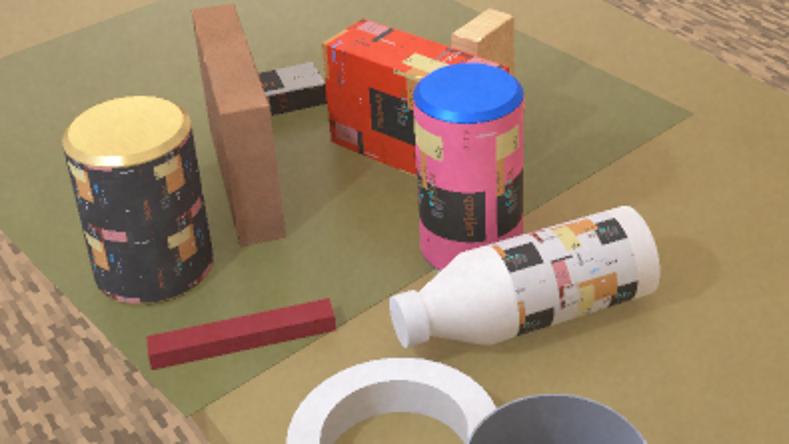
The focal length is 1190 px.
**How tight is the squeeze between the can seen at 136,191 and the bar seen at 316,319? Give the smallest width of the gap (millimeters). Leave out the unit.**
37

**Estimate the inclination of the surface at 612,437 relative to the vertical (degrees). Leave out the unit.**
2

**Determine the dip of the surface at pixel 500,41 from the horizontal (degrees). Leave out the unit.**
89

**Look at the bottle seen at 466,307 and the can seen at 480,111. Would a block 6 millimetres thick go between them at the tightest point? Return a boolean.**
true

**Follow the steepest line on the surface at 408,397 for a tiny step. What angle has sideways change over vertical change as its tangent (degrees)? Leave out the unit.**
0

